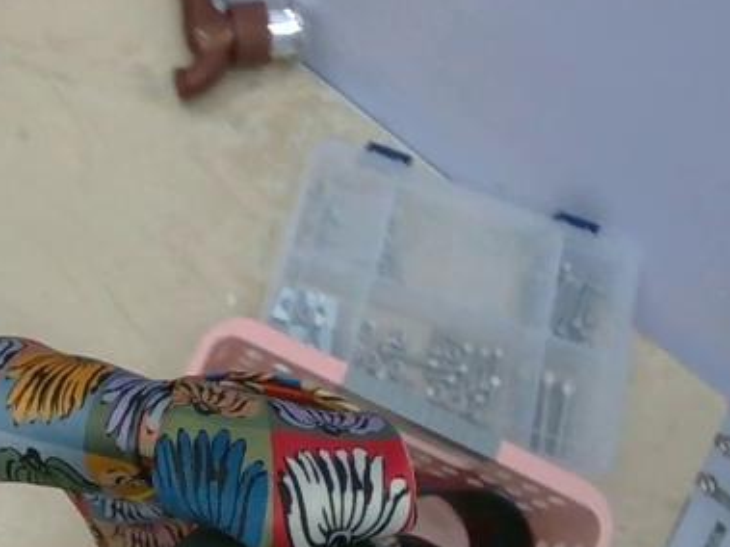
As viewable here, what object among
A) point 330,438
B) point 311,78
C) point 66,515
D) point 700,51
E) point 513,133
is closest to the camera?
point 330,438

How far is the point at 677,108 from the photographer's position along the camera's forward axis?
1.353 ft

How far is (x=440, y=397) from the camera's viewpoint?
479 mm

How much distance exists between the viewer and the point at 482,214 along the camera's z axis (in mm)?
507

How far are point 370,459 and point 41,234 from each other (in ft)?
1.26

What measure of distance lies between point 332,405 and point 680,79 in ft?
1.11

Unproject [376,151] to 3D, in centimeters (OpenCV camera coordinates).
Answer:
(0.6, -7.1, 48.9)

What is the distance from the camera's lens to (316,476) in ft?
0.33

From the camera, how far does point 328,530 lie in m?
0.10

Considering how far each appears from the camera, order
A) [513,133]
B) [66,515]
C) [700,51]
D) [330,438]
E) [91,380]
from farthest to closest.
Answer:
[513,133]
[66,515]
[700,51]
[91,380]
[330,438]

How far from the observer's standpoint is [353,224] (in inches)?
18.94

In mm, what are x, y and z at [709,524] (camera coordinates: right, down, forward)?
(210, 154, 529)

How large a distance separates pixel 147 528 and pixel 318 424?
1.48 inches

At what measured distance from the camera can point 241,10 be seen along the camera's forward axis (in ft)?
1.61

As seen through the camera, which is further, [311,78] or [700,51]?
[311,78]

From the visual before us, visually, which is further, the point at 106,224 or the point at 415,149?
the point at 415,149

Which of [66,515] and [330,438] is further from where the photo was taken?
[66,515]

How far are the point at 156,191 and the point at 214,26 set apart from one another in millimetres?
105

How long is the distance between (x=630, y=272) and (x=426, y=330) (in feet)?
0.43

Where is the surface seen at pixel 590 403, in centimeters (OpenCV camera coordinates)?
(13.1, 7.6, 50.5)

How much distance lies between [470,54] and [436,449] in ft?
0.70

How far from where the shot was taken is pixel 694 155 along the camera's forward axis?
427 millimetres

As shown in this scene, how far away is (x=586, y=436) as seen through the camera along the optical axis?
0.50 metres
